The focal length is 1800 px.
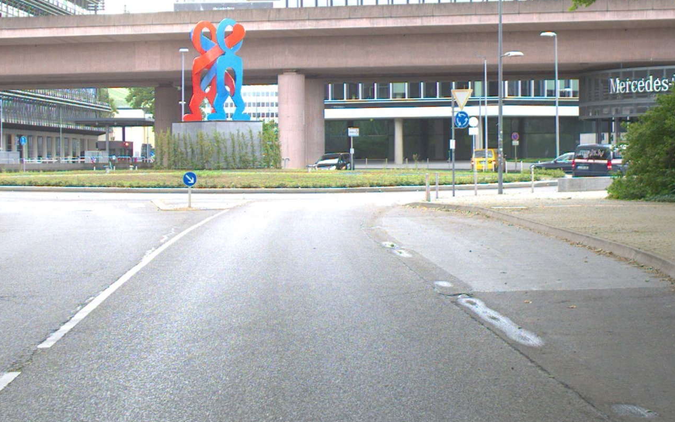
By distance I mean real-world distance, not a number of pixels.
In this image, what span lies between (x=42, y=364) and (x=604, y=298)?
8.82 m

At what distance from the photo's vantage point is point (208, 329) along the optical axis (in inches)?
634

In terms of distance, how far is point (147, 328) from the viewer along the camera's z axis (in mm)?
15992

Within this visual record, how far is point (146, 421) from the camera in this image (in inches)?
408

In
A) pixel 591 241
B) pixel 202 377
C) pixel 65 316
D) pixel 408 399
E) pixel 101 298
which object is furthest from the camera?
pixel 591 241

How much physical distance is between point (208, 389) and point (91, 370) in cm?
135

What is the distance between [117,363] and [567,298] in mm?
8288

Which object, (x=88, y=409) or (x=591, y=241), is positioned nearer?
(x=88, y=409)

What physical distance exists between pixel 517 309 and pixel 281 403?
8.03 meters

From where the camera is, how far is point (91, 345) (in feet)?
47.0

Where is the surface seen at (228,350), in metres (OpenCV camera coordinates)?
(-0.87, 1.10, 14.25)

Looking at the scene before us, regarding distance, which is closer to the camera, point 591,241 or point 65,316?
point 65,316

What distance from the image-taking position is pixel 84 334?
15.4 m

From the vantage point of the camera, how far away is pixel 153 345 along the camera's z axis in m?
14.5

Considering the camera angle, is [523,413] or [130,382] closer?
[523,413]

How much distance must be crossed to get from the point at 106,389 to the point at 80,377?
0.69 meters

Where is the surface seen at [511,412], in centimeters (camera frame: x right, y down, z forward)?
(107, 123, 1114)

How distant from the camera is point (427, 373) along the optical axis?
13.1m

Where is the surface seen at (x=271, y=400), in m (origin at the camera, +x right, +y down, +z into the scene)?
(-0.42, 1.19, 11.40)

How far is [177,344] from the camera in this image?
14.6 m

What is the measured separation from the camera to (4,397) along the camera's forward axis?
11222 mm

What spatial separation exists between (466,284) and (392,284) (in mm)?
933

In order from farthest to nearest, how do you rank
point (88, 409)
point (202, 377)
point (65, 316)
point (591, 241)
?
point (591, 241) → point (65, 316) → point (202, 377) → point (88, 409)
